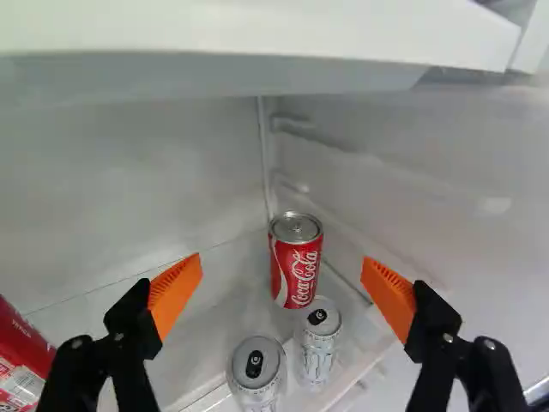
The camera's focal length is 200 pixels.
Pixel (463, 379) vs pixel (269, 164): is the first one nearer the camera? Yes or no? yes
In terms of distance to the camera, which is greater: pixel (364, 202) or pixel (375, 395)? pixel (375, 395)
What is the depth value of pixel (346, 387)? roughly 7.1 inches
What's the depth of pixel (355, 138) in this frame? roughly 7.8 inches
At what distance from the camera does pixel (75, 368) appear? roughly 3.3 inches
